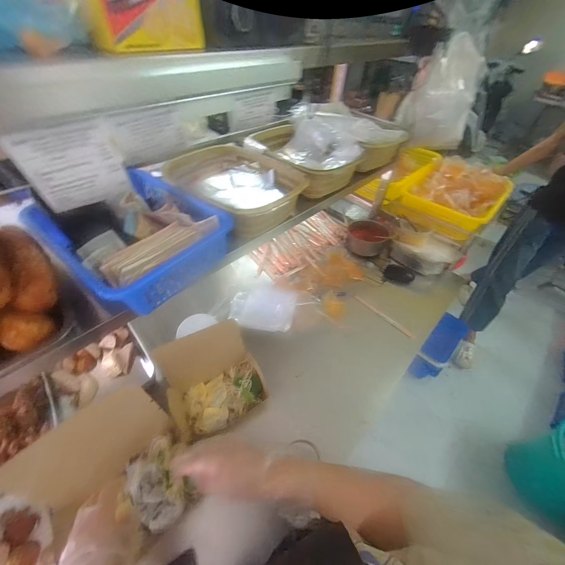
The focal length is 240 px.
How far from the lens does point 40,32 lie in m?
0.211

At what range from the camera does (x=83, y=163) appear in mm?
239

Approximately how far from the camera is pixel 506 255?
110.9cm

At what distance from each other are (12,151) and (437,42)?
79.6cm

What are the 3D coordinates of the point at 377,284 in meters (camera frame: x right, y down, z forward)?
(0.327, 0.009, 0.824)

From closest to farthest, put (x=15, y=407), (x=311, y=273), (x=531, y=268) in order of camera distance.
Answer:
(x=15, y=407) → (x=311, y=273) → (x=531, y=268)

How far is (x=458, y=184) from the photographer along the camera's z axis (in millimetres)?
923

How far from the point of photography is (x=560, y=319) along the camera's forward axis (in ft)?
4.350

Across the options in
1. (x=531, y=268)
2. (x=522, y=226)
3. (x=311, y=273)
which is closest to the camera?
(x=311, y=273)

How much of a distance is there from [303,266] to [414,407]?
1011mm

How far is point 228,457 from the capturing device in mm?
347

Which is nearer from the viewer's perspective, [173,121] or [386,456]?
[173,121]

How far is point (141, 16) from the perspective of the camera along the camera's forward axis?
23.9 centimetres

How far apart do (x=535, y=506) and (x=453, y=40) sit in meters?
1.721

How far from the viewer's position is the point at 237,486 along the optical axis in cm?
32.8

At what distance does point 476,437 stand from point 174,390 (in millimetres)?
1442

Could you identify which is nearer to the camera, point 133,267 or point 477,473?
point 133,267

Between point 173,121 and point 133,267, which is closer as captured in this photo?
point 173,121

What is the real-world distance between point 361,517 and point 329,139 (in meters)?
0.779

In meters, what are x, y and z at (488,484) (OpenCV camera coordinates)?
(0.944, 0.923, 1.100)

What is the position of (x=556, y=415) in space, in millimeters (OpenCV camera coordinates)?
(1319, 639, 1159)

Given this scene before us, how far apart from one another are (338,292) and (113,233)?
0.615m

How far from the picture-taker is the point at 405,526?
0.925 feet
